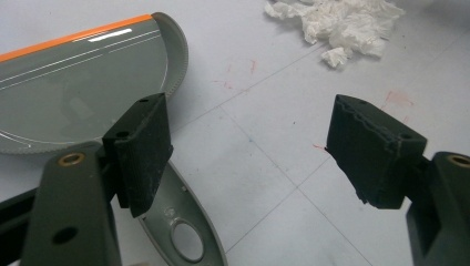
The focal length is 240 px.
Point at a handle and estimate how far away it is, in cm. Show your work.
Location: (183, 237)
Edges: (153, 242), (203, 210)
Apparent size = √((203 − 153)² + (242 − 210)²) = 59 px
Real size ≈ 3.0 cm
Depth = focal length × real size ÷ apparent size = 240 × 3.0 ÷ 59 = 12.2 cm
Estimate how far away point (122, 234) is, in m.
0.15
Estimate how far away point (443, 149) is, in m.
0.21
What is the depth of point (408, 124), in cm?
22.0
